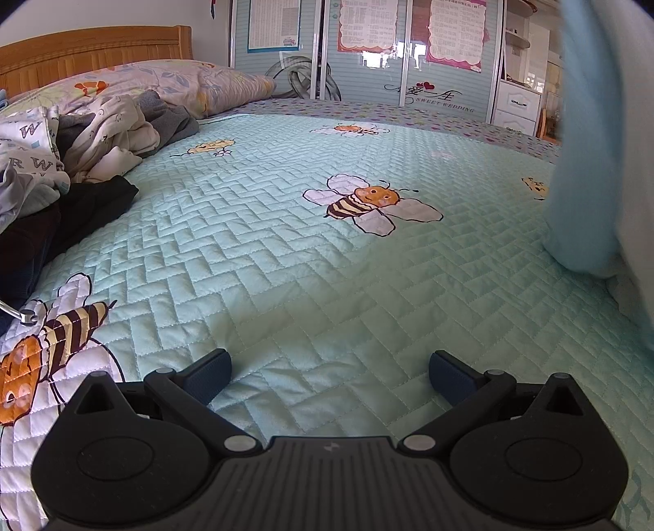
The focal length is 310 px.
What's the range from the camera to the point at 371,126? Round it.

0.67 metres.

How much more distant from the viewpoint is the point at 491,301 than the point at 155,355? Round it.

0.05 metres.

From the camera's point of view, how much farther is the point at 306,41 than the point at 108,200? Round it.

1.53 metres.

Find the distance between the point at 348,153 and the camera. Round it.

0.44 metres.

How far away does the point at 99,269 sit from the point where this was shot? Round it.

0.20 metres.

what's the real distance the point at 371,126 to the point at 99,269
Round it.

0.67 metres.

